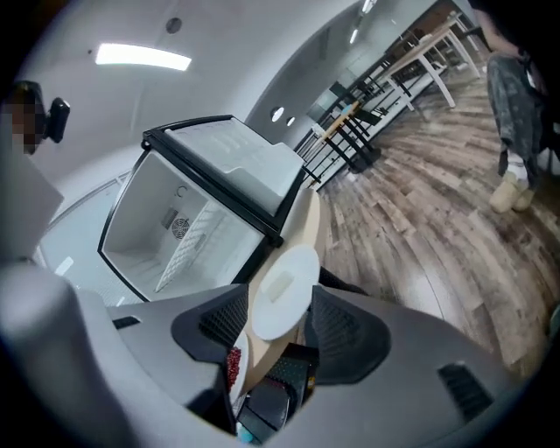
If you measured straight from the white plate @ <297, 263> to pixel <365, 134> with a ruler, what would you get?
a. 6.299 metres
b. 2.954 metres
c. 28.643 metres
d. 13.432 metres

b. 2.954 metres

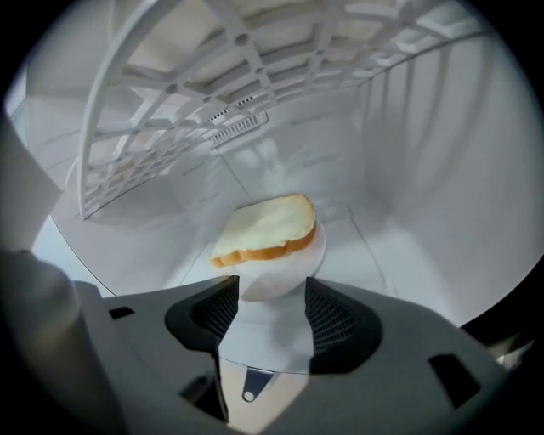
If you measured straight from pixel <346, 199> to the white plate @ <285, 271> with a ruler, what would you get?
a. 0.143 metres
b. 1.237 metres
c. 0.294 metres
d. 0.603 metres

a. 0.143 metres

